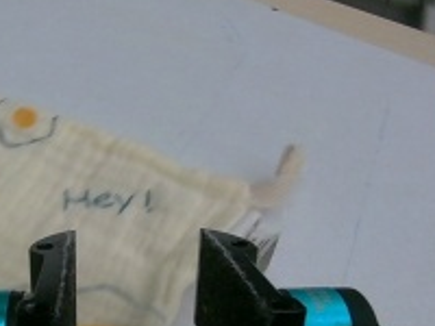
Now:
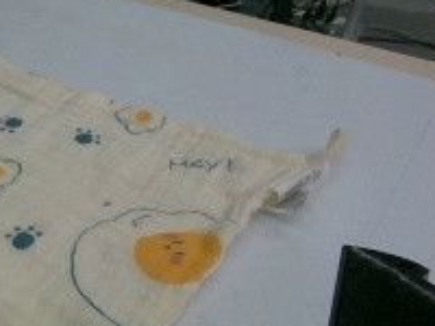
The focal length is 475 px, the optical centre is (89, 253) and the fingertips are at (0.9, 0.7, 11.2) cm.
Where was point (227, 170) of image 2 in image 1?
[145, 211]
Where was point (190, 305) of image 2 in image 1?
out of view
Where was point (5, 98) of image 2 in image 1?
out of view
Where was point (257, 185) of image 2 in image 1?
[189, 240]
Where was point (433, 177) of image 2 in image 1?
[403, 204]
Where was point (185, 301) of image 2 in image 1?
out of view
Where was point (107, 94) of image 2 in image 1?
out of view
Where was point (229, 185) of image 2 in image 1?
[149, 239]
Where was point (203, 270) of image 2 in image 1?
out of view
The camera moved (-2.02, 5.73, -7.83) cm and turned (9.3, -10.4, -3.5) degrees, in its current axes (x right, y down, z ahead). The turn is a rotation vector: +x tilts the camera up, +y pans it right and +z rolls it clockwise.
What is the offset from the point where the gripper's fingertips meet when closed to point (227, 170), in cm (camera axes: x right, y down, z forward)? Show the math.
In image 1: (145, 211)
Lens distortion: small
Without the rotation = (145, 211) rotated by (-9.3, 10.4, 3.5) degrees = (236, 295)
Shift in y = 295 − 170 = 125 px
Pixels from centre = 295 − 253 = 42 px
Depth = (focal length × move down − pixels from centre × move ahead) ÷ shift = (475 × 5.73 − 42 × (-7.83)) ÷ 125 = (2721.75 − (-328.86)) ÷ 125 = 3050.61 ÷ 125 = 24.4 cm
Right of the camera = (x − centre x) × depth ÷ focal length = (227 − 89) × 24.4 ÷ 475 = 7.1 cm
Down from the camera = (y − centre y) × depth ÷ focal length = (170 − 253) × 24.4 ÷ 475 = -4.3 cm
Offset = (right, down, depth) − fingertips = (7.1, -4.3, 24.4) − (0.9, 0.7, 11.2) = (6.2, -5.0, 13.2) cm
Between the fingers? no
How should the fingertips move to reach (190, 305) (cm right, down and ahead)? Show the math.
In image 1: out of view, so can't triangulate
Estimated depth ≈ 19.0 cm
Right of the camera = (x − centre x) × depth ÷ focal length = (190 − 89) × 19.0 ÷ 475 = 4.0 cm
Down from the camera = (y − centre y) × depth ÷ focal length = (305 − 253) × 19.0 ÷ 475 = 2.1 cm
Offset = (right, down, depth) − fingertips = (4.0, 2.1, 19.0) − (0.9, 0.7, 11.2) = (3.1, 1.4, 7.8) cm
Between the fingers? no
